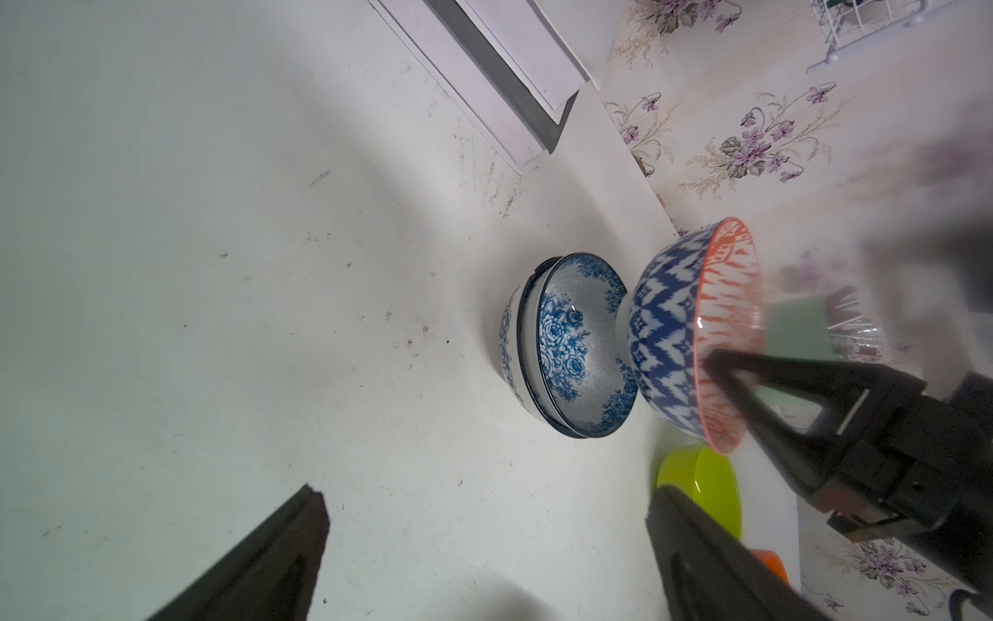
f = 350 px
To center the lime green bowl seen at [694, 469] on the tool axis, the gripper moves 19.5 centimetres to the right and 19.3 centimetres down.
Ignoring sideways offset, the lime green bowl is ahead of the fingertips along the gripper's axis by 16.9 centimetres.
